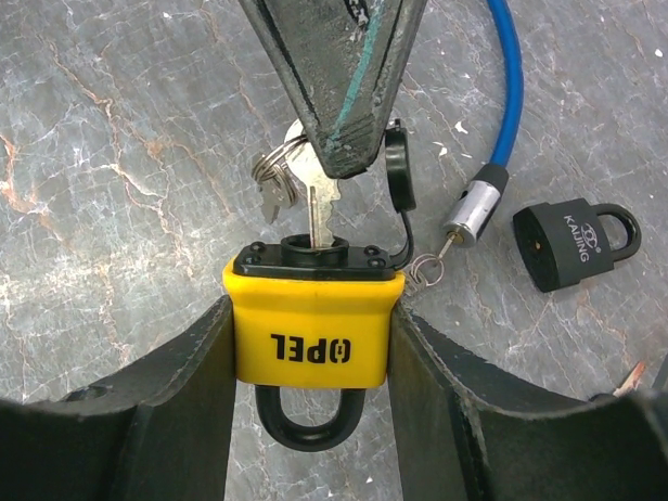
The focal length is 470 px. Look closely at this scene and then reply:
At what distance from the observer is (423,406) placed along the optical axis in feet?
0.298

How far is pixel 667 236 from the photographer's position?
0.351 meters

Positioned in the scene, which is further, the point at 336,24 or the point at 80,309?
the point at 80,309

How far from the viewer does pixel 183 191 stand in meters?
0.298

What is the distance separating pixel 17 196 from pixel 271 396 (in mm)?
236

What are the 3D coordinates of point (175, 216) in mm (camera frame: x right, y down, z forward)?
(-100, -22, 292)

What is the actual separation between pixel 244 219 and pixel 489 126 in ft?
0.638

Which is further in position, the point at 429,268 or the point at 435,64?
the point at 435,64

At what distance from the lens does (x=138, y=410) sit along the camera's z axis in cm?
6.2

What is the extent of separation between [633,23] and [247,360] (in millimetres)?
453

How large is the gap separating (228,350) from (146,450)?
5.6cm

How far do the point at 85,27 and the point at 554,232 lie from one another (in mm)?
345

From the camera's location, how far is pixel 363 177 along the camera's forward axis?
32.2cm

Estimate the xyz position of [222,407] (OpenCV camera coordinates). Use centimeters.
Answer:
(-2.7, 3.8, 11.2)

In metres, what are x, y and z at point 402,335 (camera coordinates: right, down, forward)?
(0.016, 0.020, 0.113)

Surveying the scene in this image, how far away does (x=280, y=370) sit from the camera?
0.422 feet

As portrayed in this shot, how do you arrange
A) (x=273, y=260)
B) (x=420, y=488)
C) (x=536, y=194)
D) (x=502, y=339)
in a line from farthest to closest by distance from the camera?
(x=536, y=194), (x=502, y=339), (x=273, y=260), (x=420, y=488)

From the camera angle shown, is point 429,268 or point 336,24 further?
point 429,268

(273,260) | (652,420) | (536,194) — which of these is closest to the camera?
(652,420)

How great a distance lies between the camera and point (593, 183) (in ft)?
1.157

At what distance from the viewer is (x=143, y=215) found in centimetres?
28.9

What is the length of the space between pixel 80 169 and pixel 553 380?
331mm

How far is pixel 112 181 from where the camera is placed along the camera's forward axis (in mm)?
291
